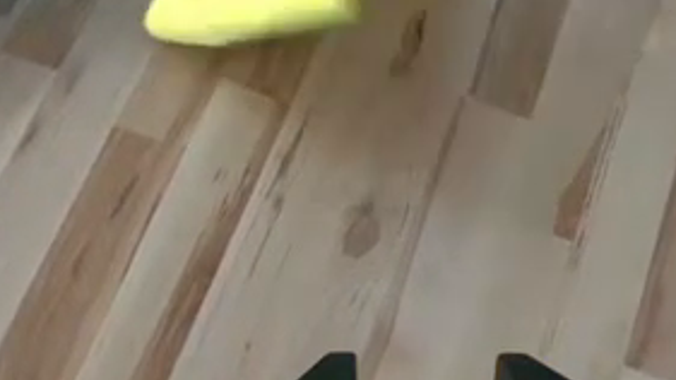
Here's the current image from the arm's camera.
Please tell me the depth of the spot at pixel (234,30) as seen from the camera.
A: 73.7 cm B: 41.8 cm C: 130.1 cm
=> B
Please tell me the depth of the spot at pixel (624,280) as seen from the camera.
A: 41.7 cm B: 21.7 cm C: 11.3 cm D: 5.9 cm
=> A
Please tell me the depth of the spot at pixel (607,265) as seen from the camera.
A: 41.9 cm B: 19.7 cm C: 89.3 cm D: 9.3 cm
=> A
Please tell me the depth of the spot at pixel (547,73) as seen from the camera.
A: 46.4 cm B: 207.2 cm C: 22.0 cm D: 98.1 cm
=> A
